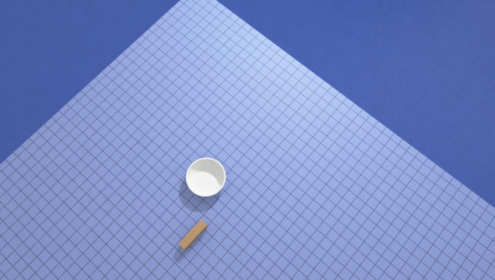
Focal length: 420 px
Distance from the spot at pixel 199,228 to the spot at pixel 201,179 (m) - 0.114 metres
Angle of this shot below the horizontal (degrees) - 71°
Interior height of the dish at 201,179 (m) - 0.025 metres
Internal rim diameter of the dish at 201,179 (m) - 0.083 metres
